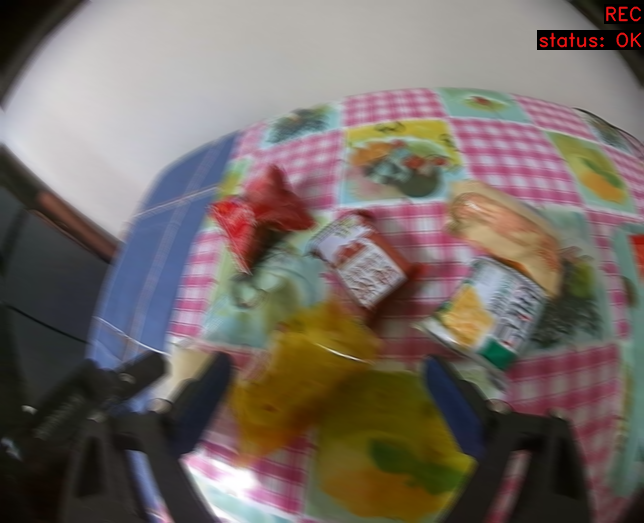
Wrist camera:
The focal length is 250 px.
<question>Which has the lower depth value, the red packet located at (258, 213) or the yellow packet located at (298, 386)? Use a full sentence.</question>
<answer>Weighing the red packet located at (258, 213) against the yellow packet located at (298, 386) for camera distance, the nearer is the yellow packet.</answer>
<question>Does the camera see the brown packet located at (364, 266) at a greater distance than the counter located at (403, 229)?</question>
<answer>Nope.</answer>
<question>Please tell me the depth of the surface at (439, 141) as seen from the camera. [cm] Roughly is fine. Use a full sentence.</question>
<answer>Measured from the camera, the surface at (439, 141) is 20 cm away.</answer>
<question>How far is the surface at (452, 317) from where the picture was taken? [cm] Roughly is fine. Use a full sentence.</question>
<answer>The distance between the lens and the surface at (452, 317) is 12 cm.</answer>
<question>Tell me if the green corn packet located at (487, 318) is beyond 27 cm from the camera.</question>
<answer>Nope.</answer>
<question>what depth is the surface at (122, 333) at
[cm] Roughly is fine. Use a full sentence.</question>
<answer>The range from the camera to the surface at (122, 333) is 26 cm.</answer>
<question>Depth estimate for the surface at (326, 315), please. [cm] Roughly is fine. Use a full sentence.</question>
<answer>Looking through the camera, the surface at (326, 315) is about 13 cm away.</answer>
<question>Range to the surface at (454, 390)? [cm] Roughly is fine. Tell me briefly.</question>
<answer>The surface at (454, 390) sits 8 cm from the camera.</answer>
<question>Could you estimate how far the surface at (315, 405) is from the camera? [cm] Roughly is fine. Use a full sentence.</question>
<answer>The photo places the surface at (315, 405) at a depth of 13 cm.</answer>
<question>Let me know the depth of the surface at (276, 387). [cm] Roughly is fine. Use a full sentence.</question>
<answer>The estimated depth of the surface at (276, 387) from the camera is 11 cm.</answer>
